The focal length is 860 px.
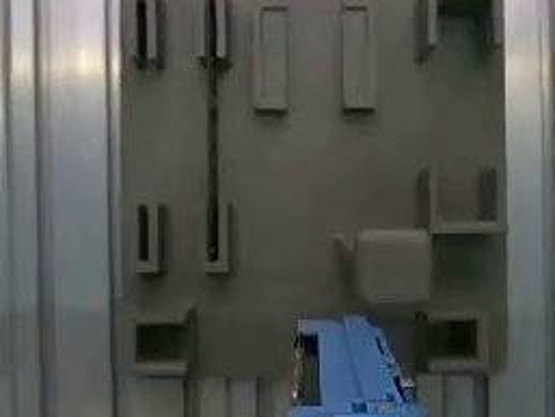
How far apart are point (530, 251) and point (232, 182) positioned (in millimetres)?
168

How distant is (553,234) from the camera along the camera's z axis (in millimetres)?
469

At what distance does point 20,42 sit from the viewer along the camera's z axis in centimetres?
47.7

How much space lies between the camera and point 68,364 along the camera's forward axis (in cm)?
47.9

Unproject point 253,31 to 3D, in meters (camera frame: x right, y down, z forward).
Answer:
(-0.012, -0.094, 0.453)

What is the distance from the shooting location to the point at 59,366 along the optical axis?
47.9cm

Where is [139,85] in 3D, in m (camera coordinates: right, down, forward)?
(-0.075, -0.067, 0.467)

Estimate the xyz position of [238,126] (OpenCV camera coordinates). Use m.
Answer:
(-0.021, -0.044, 0.465)

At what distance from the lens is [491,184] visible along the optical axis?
451 mm

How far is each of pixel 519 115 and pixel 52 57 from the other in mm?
260

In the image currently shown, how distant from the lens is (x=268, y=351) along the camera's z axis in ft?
1.536

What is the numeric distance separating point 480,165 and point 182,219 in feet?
0.538

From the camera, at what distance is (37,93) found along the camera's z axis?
1.574 ft

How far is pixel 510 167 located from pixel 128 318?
22.1cm

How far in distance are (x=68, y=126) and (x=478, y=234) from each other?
233 mm

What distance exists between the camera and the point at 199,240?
0.460 metres

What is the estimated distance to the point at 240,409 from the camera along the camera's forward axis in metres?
0.476

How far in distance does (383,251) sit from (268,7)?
0.182 m
